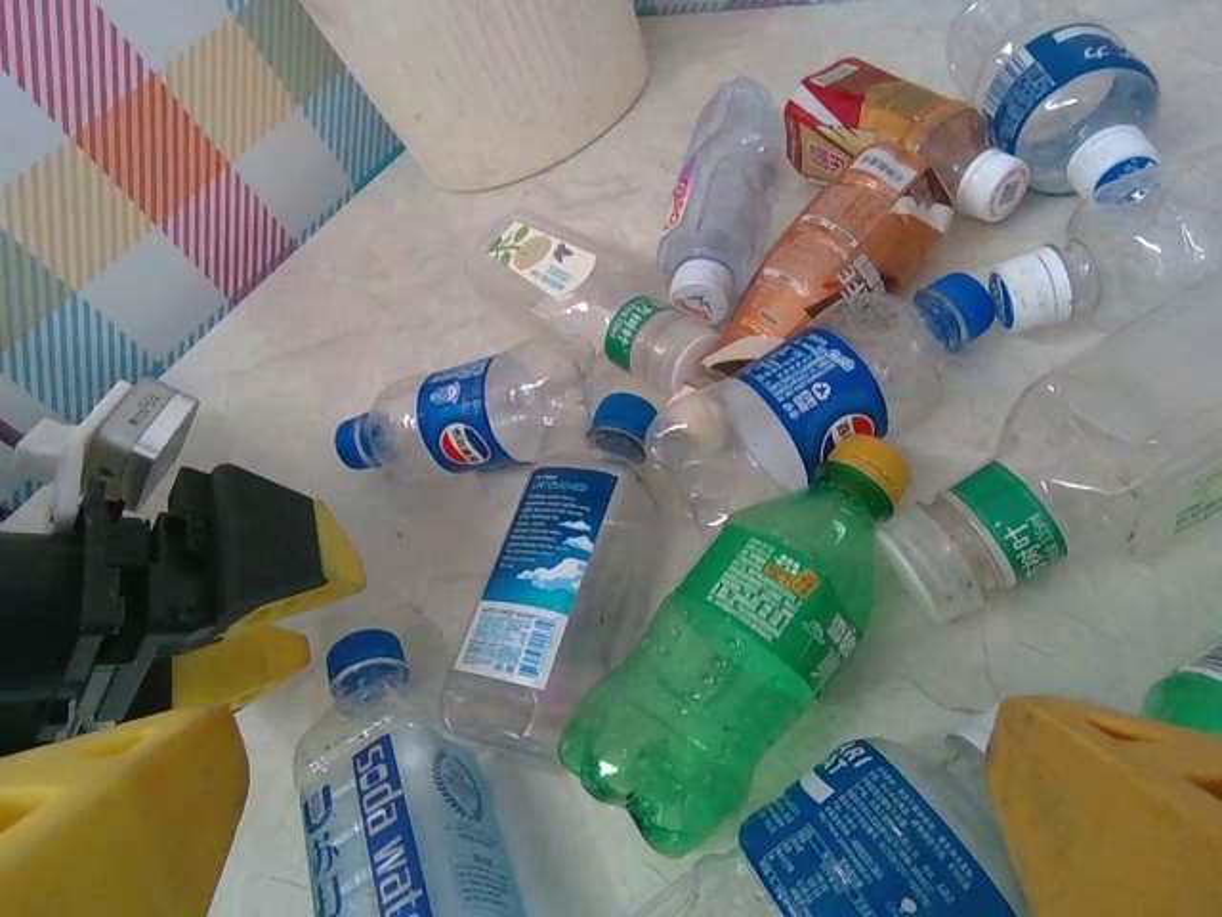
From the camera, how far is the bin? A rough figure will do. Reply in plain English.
Along the camera's viewing axis, the bin is 53 cm out.
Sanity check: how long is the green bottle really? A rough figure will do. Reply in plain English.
The longest visible dimension of the green bottle is 16 cm.
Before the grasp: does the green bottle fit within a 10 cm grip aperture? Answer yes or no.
Yes
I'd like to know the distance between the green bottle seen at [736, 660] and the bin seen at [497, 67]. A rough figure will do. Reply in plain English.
The real-world distance between the green bottle and the bin is approximately 47 cm.
